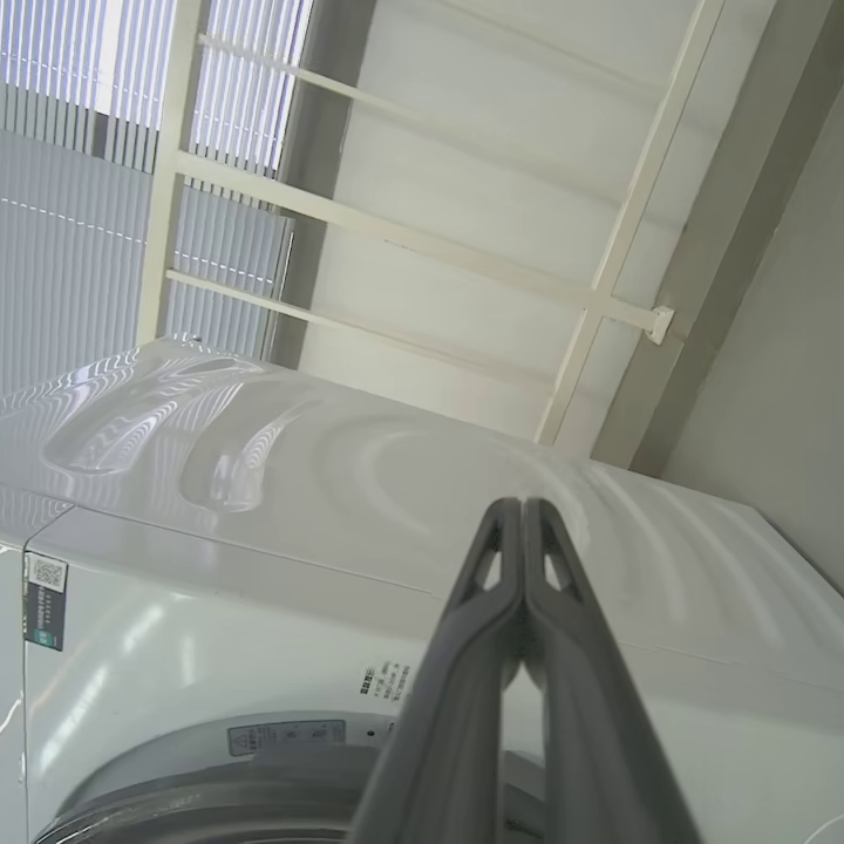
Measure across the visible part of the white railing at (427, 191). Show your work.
Real size ≈ 79.2 cm
Edge pixels: (157, 153), (639, 222)
Size in pixels = √((639 - 157)² + (222 - 153)²) = 487 px
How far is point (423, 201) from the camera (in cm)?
106.0
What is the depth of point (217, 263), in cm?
106.5
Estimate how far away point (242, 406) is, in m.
0.543
